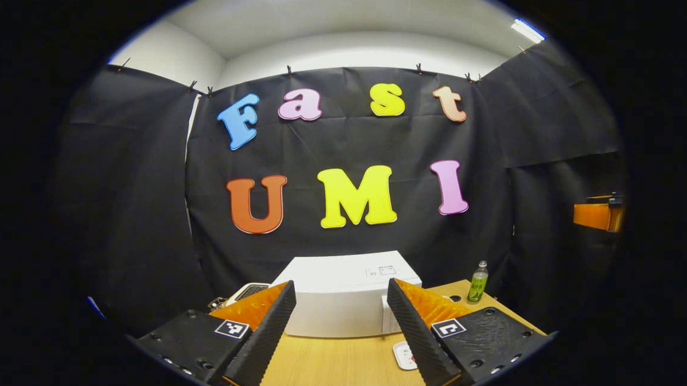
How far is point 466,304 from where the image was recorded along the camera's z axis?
48.5 cm

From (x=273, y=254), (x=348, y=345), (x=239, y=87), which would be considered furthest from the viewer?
(x=239, y=87)

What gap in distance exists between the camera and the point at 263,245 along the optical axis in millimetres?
778

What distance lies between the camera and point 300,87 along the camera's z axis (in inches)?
34.52

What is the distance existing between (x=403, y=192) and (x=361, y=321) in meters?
0.625

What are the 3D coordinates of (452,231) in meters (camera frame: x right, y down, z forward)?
(0.523, 0.204, 0.795)

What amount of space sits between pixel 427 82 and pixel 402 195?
799 millimetres

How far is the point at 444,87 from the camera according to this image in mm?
840

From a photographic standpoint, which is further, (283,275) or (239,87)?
(239,87)

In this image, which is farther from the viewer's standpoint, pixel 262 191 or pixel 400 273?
pixel 262 191

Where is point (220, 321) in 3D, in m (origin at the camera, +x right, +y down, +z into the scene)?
(-0.061, 0.070, 0.058)

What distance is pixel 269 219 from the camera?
798mm

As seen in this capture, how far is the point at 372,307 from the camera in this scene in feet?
1.293

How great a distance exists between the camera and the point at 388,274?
46.4cm

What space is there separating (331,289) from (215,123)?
42.28 inches

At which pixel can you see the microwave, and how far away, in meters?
(348, 301), 0.394 meters

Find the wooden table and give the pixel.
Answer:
(335,365)

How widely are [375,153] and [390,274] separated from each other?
604 mm

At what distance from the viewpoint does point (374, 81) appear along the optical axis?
0.872 meters
